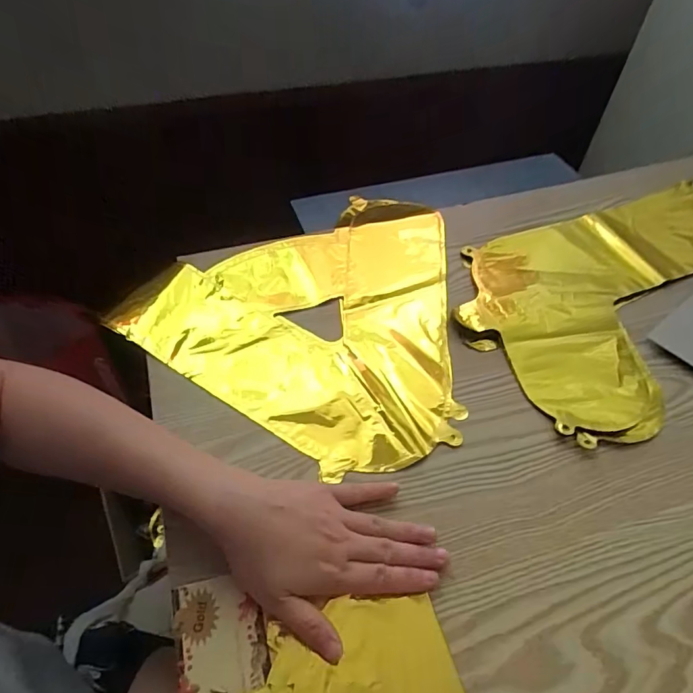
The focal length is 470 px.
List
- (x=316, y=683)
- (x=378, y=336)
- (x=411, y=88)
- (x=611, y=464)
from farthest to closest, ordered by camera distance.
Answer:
(x=411, y=88), (x=378, y=336), (x=611, y=464), (x=316, y=683)

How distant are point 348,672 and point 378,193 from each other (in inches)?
22.06

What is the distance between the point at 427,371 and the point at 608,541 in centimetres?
18.7

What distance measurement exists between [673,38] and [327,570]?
45.27 inches

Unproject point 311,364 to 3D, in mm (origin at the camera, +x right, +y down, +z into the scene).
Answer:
(-32, 18, 428)

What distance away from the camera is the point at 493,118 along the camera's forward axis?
0.968m

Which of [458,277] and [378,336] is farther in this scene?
[458,277]

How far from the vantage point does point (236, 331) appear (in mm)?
451

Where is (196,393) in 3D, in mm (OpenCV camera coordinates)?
(-132, 43, 407)

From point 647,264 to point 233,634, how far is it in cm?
54.6

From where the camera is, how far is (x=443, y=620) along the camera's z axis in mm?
296

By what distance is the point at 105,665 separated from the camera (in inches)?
14.25

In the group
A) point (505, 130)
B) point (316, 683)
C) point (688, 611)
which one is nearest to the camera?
point (316, 683)

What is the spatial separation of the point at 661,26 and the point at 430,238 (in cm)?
75.7

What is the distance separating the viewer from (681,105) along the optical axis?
1.044 metres

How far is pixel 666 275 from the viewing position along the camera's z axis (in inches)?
21.12

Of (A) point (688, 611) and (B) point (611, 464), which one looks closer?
(A) point (688, 611)

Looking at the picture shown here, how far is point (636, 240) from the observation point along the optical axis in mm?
576

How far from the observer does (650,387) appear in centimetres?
43.4

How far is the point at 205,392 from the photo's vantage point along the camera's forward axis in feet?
1.330

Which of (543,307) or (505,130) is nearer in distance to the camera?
(543,307)

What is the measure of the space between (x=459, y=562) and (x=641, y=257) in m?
0.417

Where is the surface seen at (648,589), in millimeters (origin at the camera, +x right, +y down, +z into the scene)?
(204, 166, 319)
